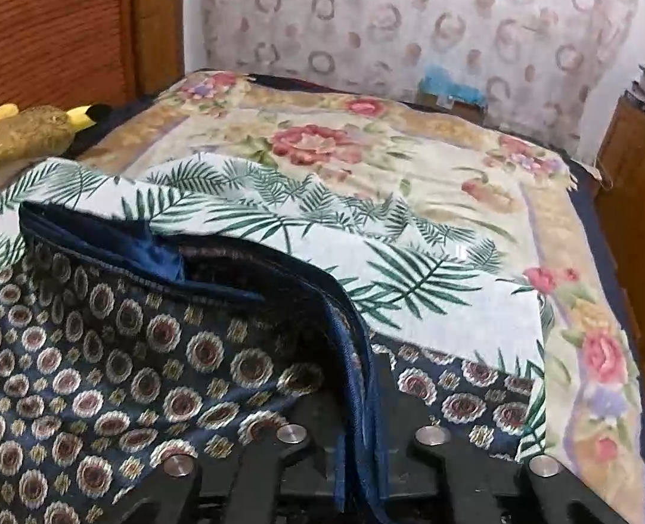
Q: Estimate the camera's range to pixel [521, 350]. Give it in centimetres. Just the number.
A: 18.3
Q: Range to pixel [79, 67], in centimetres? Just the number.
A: 83.7
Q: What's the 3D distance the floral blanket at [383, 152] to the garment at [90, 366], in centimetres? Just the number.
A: 89.7
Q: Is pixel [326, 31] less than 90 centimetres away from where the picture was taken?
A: No
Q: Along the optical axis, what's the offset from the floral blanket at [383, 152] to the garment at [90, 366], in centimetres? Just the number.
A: -78.6
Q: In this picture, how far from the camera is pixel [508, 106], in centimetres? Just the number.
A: 155.0
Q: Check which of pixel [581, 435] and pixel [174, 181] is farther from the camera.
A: pixel [174, 181]
